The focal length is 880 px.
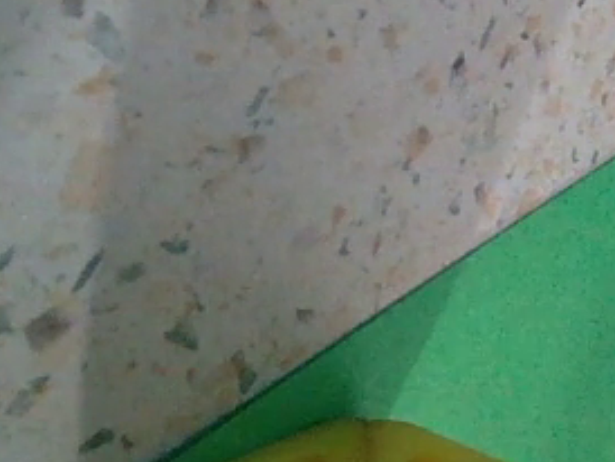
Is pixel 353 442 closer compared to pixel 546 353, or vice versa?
pixel 353 442

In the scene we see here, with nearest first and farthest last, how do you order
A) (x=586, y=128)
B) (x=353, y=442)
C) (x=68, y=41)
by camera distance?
(x=68, y=41)
(x=353, y=442)
(x=586, y=128)

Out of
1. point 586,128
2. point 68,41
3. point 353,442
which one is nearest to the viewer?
point 68,41

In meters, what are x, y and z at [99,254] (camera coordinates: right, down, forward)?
(-0.015, 0.002, 0.066)

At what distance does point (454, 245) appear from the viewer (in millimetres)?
98

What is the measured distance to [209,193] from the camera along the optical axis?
7.1cm

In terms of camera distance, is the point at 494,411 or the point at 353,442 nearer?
the point at 353,442

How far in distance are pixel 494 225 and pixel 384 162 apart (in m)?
0.023

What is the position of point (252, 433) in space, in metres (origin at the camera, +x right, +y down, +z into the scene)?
(-0.005, 0.019, 0.084)

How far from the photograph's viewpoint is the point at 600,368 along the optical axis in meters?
0.135

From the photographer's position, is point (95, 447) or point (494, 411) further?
point (494, 411)

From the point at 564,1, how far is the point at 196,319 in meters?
0.056

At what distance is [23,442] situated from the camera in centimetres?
6.7

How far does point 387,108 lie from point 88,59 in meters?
0.032

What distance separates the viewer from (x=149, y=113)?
0.065 metres

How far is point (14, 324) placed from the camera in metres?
0.063

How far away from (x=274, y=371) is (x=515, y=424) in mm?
50

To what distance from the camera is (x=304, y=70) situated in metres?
0.074

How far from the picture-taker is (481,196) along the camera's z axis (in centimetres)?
9.8

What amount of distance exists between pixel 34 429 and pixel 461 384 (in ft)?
0.184

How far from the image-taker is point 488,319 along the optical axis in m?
0.107

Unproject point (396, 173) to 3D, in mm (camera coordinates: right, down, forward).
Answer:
(9, -6, 87)
